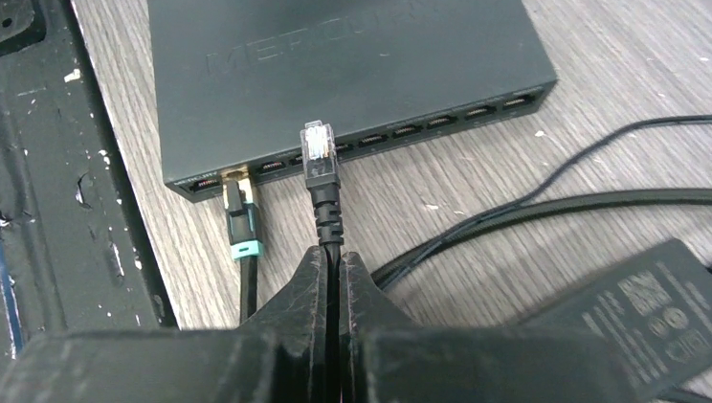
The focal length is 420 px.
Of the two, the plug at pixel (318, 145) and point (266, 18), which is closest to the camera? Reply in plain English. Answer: The plug at pixel (318, 145), I think.
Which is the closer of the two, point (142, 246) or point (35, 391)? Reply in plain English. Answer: Pretty sure it's point (35, 391).
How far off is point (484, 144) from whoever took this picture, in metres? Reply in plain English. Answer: It's roughly 0.179 m from the lens.
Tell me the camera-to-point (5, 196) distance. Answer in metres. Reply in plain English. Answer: Looks like 0.192 m.
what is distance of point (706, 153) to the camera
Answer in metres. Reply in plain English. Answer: Looks like 0.168 m.
